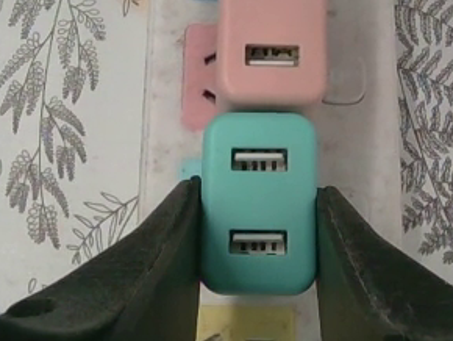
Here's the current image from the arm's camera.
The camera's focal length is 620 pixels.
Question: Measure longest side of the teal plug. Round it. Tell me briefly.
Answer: My estimate is 4 cm.

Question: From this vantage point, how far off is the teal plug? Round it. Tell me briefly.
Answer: Approximately 14 cm.

